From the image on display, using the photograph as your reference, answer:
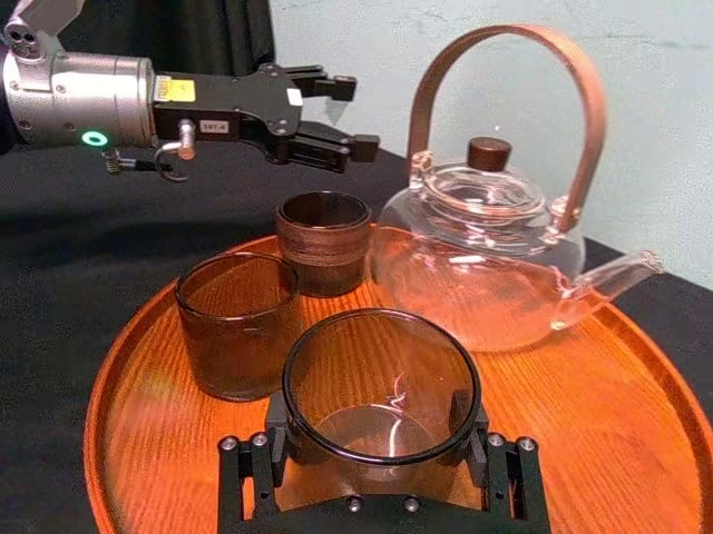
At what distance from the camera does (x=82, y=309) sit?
1.020ft

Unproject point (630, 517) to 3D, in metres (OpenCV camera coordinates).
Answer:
(0.120, 0.109, 0.193)

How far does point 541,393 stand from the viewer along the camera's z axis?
0.836ft

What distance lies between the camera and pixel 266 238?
37.7 centimetres

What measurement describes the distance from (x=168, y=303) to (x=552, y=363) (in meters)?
0.257

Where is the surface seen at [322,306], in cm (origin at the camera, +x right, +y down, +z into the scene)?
(-2.7, 2.4, 32.1)

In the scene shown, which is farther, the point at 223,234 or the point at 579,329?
the point at 223,234

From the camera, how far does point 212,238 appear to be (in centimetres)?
41.1

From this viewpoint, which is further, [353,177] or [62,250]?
[353,177]

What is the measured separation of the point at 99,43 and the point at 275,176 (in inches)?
22.76

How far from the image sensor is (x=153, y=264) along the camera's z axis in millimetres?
368

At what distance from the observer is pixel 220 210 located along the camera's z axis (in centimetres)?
46.3

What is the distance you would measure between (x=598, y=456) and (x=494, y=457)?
10.7 centimetres

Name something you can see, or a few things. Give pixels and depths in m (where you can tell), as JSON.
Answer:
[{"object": "tray", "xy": [624, 389], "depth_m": 0.258}, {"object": "glass", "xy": [379, 378]}, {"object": "darker cup", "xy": [324, 243], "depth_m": 0.302}, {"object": "teapot", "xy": [478, 249], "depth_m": 0.258}]

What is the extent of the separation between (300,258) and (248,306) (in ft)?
0.173

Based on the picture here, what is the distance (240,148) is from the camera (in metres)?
0.654

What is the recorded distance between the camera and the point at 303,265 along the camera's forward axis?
1.031 ft

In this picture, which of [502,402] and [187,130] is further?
[187,130]
